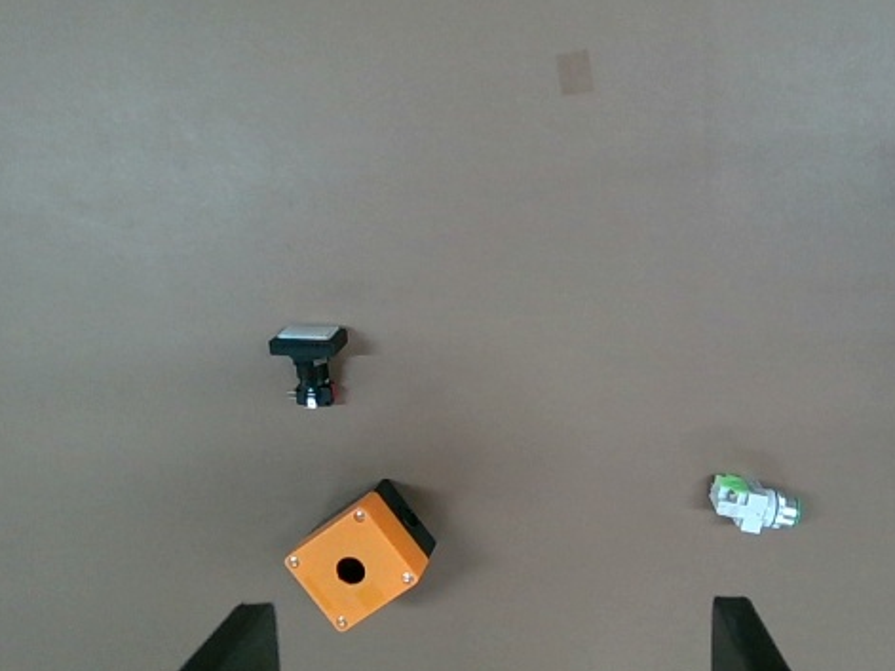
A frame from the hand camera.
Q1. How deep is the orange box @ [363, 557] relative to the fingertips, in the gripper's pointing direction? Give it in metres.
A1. 0.359 metres

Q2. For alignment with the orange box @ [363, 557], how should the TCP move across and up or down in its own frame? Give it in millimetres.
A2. Left by 122 millimetres, then down by 129 millimetres

